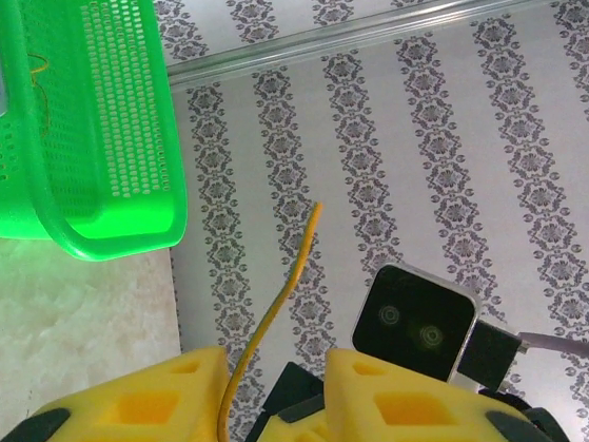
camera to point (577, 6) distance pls About 72.4 cm
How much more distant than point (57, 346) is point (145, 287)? About 19.5 cm
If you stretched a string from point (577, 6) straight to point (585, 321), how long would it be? About 52.5 cm
